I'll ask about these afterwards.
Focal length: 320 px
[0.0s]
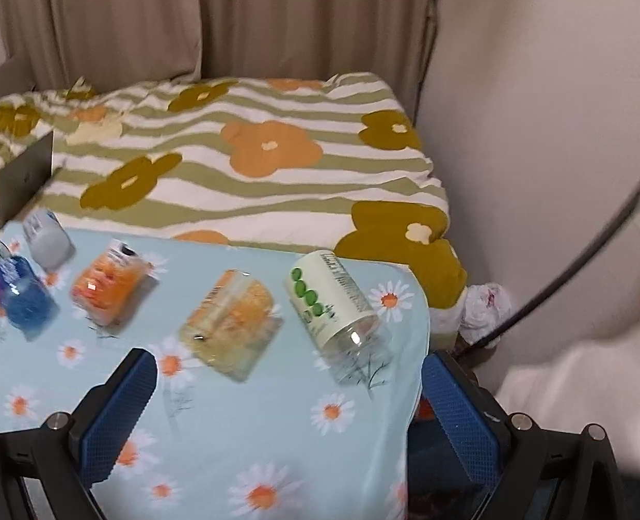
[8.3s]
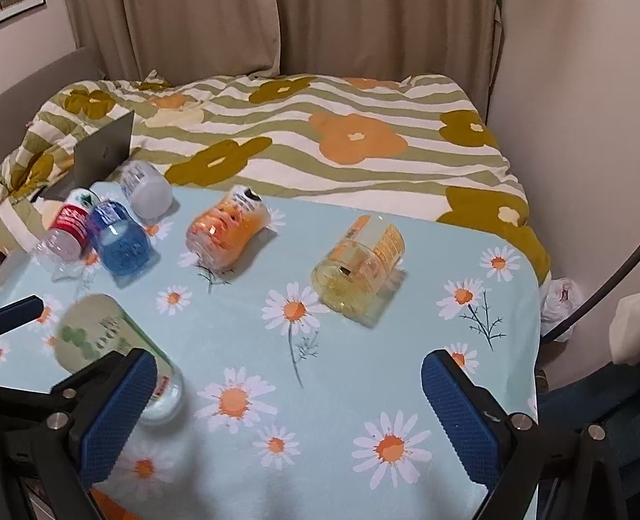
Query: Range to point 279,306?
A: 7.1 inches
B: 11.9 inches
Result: B: 11.9 inches
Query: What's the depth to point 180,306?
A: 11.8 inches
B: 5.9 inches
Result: A: 11.8 inches
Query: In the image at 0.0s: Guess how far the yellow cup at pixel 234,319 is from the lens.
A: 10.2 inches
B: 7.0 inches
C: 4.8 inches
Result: A: 10.2 inches
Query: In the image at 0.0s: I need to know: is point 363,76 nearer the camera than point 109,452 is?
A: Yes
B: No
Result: B: No
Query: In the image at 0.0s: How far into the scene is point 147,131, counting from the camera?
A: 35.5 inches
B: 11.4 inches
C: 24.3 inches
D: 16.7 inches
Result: A: 35.5 inches
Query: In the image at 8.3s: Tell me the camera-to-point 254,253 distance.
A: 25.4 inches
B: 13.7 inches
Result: B: 13.7 inches
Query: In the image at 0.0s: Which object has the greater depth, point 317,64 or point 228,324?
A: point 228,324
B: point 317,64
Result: B: point 317,64
